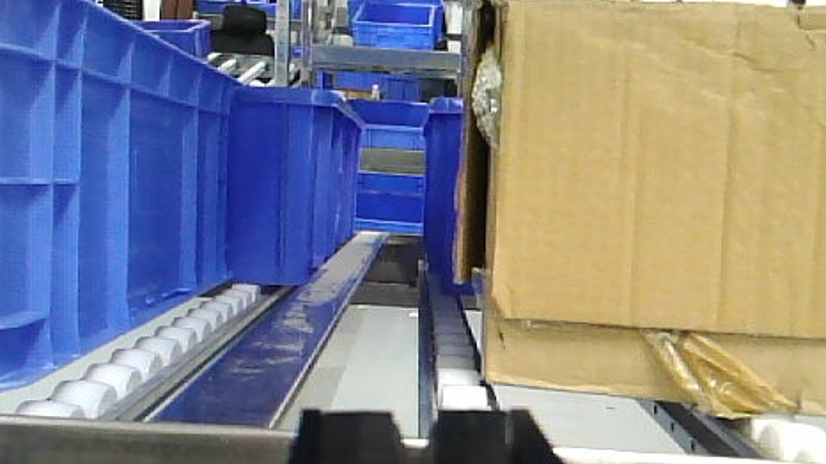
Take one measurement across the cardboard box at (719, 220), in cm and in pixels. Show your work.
Real size ≈ 18.9 cm
Endpoints: (719, 412), (721, 5)
Size in the image = √((721 - 719)² + (412 - 5)²) = 407 px
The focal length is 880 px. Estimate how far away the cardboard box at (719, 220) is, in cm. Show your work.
Depth = focal length · real size / size in the image = 880 · 18.9 / 407 = 40.9 cm
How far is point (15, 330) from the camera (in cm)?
34.0
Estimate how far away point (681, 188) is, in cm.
41.3
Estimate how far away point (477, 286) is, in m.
0.467
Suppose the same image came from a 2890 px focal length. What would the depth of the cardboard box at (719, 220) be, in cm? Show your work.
Depth = focal length · real size / size in the image = 2890 · 18.9 / 407 = 134.2 cm
